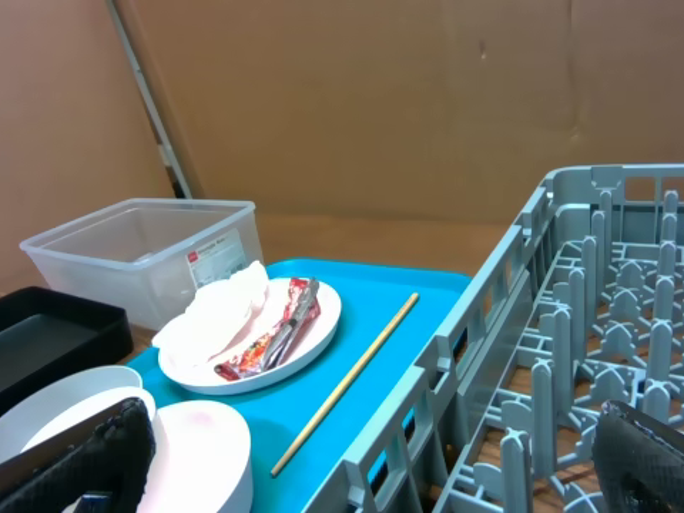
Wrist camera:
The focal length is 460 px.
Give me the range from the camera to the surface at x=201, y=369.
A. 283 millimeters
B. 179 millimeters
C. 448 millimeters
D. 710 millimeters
C
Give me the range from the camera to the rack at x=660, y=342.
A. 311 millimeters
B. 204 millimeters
A
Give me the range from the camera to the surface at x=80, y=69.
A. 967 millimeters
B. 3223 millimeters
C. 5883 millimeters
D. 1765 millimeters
A
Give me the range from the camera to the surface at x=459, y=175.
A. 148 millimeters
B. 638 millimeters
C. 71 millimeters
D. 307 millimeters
B
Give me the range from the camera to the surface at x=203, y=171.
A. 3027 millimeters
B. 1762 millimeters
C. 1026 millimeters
C
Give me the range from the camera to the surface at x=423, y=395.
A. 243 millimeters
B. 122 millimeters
A
